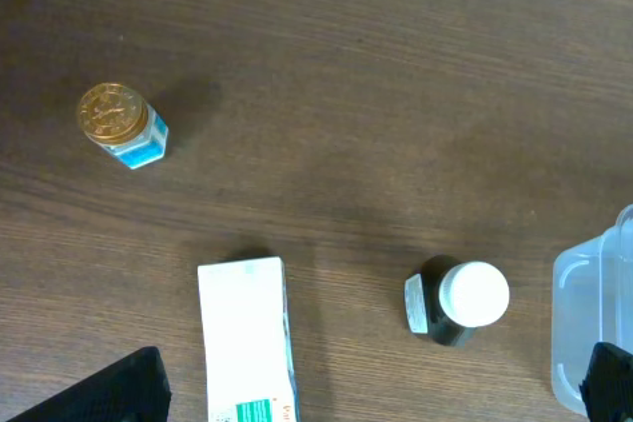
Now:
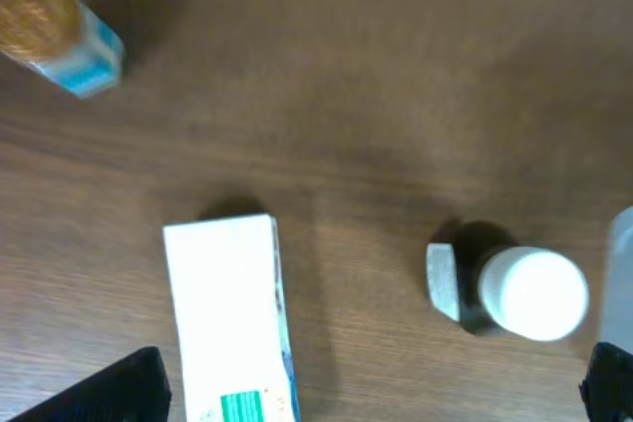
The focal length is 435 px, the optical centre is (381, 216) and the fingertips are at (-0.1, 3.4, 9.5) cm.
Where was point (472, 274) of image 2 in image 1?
[435, 291]
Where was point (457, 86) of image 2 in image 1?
[424, 159]
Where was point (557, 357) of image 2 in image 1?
[518, 377]
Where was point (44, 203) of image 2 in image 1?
[100, 253]
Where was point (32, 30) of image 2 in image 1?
[113, 122]
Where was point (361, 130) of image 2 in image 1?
[351, 194]
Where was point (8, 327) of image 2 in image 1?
[60, 355]
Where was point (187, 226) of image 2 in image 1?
[215, 266]
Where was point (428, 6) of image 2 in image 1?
[400, 101]
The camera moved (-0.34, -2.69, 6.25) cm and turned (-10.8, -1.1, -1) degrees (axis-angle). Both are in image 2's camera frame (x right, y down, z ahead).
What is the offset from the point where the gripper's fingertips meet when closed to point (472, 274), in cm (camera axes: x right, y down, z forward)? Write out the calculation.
In image 1: (435, 291)
Lens distortion: small
With the camera's turn undone = (435, 291) rotated by (10.8, 1.1, 1) degrees = (442, 209)
Disparity in y = 209 - 274 = -65 px
Pixels from centre = 209 - 216 = -7 px
Depth = (focal length * move down - pixels from centre * move ahead) / disparity = (435 * (-2.69) - (-7) * 6.25) / (-65) = (-1170.15 - (-43.75)) / (-65) = -1126.4 / (-65) = 17.3 cm
Right of the camera = (x - centre x) * depth / focal length = (472 - 381) * 17.3 / 435 = 3.6 cm
Down from the camera = (y - centre y) * depth / focal length = (274 - 216) * 17.3 / 435 = 2.3 cm
Offset = (right, down, depth) - fingertips = (3.6, 2.3, 17.3) - (-0.1, 3.4, 9.5) = (3.7, -1.1, 7.8) cm
Between the fingers? no
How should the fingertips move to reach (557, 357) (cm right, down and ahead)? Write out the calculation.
In image 1: (518, 377)
Lens distortion: small
With the camera's turn undone = (518, 377) rotated by (10.8, 1.1, 1) degrees = (518, 292)
Disparity in y = 292 - 357 = -65 px
Pixels from centre = 292 - 216 = 76 px
Depth = (focal length * move down - pixels from centre * move ahead) / disparity = (435 * (-2.69) - 76 * 6.25) / (-65) = (-1170.15 - 475) / (-65) = -1645.15 / (-65) = 25.3 cm
Right of the camera = (x - centre x) * depth / focal length = (557 - 381) * 25.3 / 435 = 10.2 cm
Down from the camera = (y - centre y) * depth / focal length = (357 - 216) * 25.3 / 435 = 8.2 cm
Offset = (right, down, depth) - fingertips = (10.2, 8.2, 25.3) - (-0.1, 3.4, 9.5) = (10.3, 4.8, 15.8) cm
Between the fingers? no
